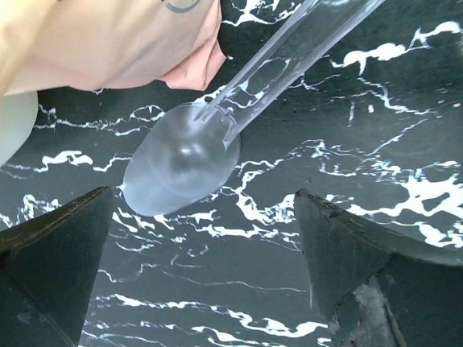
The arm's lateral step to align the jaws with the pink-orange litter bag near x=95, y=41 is 3.8 cm to the left.
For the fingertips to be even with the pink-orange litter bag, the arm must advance 2.1 cm.
